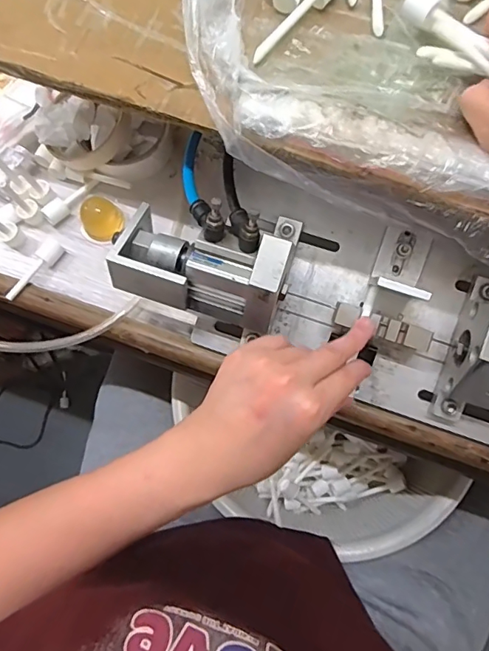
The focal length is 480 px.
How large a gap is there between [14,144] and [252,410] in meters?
0.36

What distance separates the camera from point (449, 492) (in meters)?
0.56

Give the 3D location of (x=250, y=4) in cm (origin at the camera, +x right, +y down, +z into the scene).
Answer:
(0.4, -22.5, 32.0)

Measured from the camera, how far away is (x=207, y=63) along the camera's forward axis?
0.29 meters

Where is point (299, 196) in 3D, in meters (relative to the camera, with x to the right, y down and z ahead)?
(0.045, -0.106, 0.385)

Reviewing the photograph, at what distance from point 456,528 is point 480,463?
0.22 metres

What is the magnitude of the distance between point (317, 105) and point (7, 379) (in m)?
1.06

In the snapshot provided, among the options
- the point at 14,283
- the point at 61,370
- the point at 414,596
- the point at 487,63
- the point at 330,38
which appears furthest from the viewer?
the point at 61,370

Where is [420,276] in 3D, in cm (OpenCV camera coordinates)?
(13.7, -3.9, 37.1)

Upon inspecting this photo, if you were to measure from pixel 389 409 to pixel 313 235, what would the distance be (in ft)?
0.50

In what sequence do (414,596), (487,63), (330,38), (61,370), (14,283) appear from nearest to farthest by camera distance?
1. (487,63)
2. (330,38)
3. (14,283)
4. (414,596)
5. (61,370)

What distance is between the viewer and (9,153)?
45.2cm

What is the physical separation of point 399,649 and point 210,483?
322mm

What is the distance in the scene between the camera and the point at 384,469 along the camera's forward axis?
640 millimetres

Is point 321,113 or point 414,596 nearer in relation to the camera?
point 321,113

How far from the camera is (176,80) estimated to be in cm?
31.5

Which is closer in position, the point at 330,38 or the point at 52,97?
the point at 330,38

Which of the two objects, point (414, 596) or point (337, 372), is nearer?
point (337, 372)

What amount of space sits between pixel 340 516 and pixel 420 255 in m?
0.39

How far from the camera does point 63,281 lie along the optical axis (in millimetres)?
443

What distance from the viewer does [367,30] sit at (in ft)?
1.02

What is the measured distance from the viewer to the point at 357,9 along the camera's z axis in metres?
0.32

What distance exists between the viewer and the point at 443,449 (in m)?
0.39
